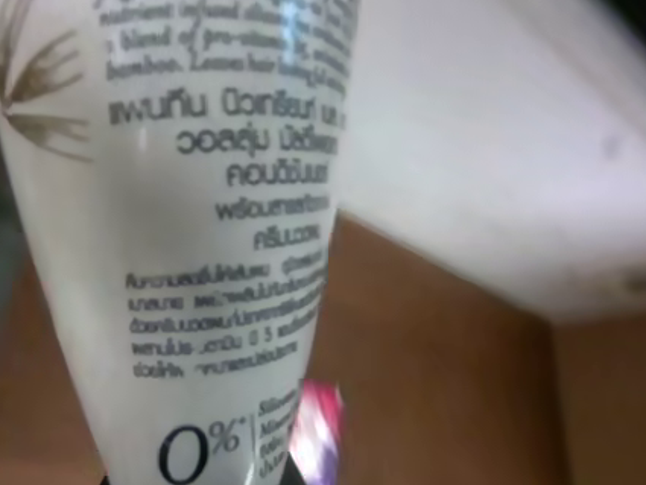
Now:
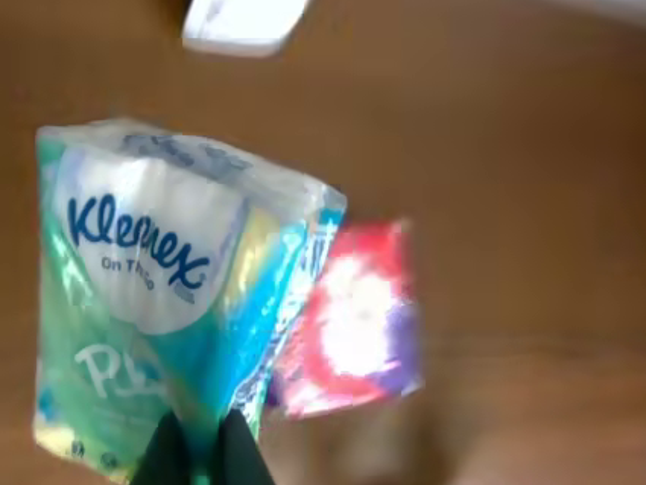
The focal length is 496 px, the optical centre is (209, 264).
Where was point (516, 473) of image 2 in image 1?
out of view
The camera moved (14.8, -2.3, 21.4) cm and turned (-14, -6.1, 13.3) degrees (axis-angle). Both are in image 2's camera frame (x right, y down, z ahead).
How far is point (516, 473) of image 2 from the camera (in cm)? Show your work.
Same point in image 1: out of view, so can't triangulate
Depth ≈ 51.6 cm
